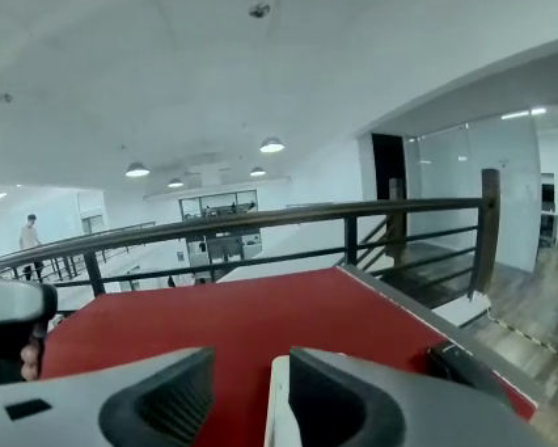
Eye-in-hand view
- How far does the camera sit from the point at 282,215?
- Roughly 0.93 m
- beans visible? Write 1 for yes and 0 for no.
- 0
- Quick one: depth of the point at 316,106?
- Roughly 4.21 m
